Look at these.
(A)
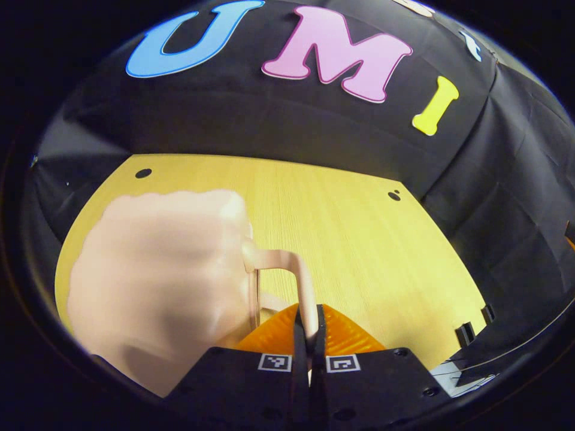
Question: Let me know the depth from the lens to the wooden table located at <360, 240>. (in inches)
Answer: 17 inches

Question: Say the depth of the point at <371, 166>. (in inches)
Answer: 25 inches

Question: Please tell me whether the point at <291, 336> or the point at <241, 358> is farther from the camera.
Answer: the point at <291, 336>

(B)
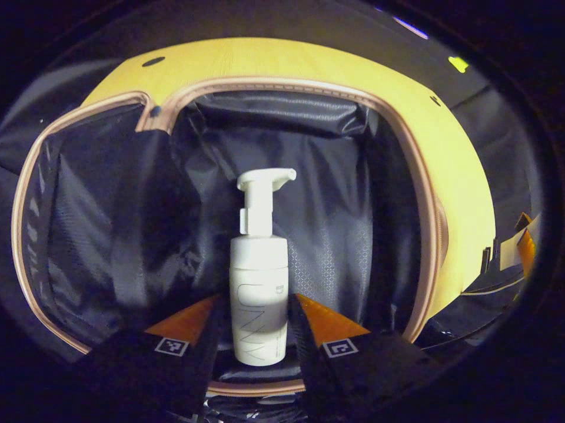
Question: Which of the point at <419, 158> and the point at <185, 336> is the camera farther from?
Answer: the point at <419, 158>

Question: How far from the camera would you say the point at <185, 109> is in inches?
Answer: 5 inches

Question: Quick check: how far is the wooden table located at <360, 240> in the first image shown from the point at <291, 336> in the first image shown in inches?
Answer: 15 inches

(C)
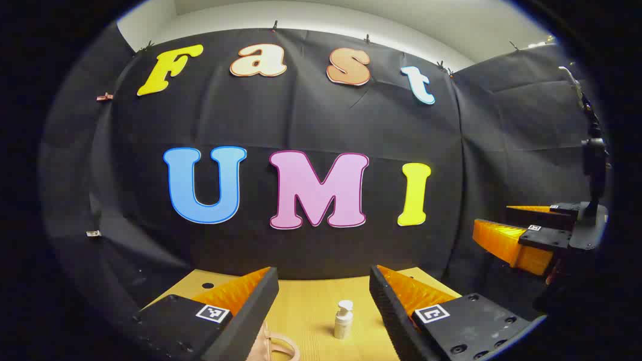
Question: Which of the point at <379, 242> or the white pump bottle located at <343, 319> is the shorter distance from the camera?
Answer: the white pump bottle located at <343, 319>

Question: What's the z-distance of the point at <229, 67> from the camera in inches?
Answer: 25 inches

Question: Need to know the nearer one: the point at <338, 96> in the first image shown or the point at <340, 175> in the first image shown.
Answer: the point at <338, 96> in the first image shown

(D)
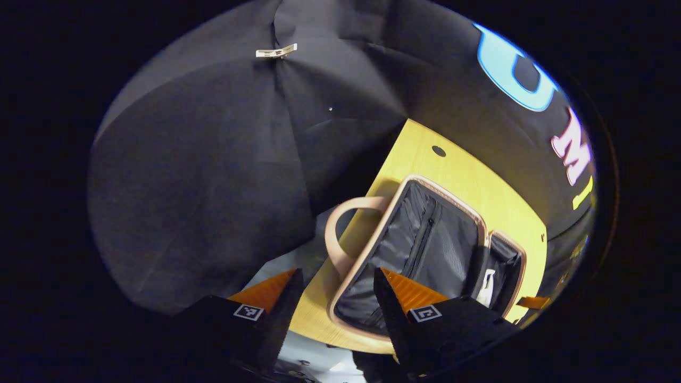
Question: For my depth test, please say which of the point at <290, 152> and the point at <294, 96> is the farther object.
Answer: the point at <290, 152>

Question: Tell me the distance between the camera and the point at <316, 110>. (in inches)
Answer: 19 inches

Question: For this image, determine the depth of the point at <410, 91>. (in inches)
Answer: 18 inches

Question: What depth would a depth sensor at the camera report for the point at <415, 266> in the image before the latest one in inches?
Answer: 30 inches

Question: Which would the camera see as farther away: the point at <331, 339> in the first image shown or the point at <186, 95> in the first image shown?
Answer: the point at <186, 95> in the first image shown

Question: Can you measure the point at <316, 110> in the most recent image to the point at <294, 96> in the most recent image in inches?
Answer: 5 inches

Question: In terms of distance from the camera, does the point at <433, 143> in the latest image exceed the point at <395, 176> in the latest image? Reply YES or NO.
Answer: YES

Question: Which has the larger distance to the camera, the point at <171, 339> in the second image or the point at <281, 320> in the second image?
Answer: the point at <281, 320> in the second image

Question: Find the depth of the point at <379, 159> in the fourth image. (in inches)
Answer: 33 inches

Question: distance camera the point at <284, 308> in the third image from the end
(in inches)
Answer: 4 inches

